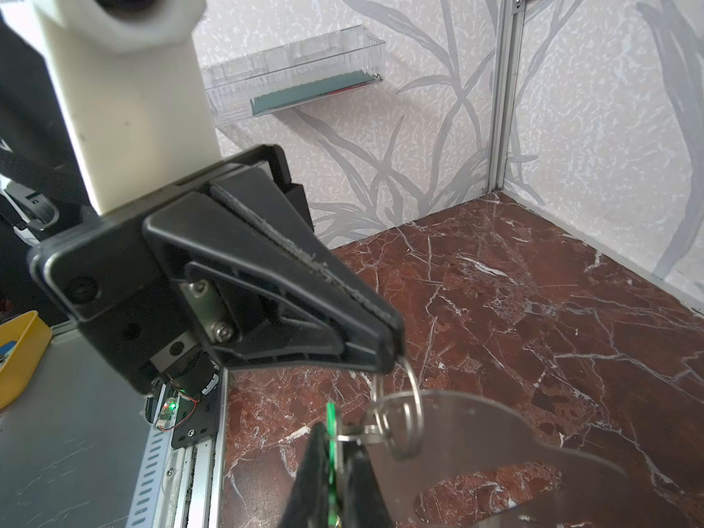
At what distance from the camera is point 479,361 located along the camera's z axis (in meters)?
0.459

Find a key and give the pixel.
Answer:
(369, 432)

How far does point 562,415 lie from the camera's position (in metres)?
0.388

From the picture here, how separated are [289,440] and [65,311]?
15.82 inches

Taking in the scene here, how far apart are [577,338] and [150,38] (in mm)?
563

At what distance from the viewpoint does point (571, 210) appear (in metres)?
0.658

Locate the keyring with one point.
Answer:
(491, 434)

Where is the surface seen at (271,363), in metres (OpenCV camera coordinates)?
(-0.030, 0.034, 0.105)

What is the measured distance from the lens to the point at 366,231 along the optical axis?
2.704 ft

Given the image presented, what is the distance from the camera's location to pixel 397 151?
28.71 inches

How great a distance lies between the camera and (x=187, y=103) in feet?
0.344

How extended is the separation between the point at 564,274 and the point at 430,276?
22.4cm

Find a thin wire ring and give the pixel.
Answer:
[411, 398]

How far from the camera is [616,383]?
1.332 feet

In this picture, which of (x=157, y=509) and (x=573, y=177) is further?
(x=573, y=177)

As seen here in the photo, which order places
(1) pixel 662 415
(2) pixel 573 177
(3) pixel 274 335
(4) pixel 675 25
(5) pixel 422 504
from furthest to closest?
1. (2) pixel 573 177
2. (4) pixel 675 25
3. (1) pixel 662 415
4. (5) pixel 422 504
5. (3) pixel 274 335

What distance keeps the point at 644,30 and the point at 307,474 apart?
675 mm

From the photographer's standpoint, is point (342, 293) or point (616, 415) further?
point (616, 415)

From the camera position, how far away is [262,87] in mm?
532

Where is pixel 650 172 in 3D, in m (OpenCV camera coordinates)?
(0.465, -0.135, 0.505)
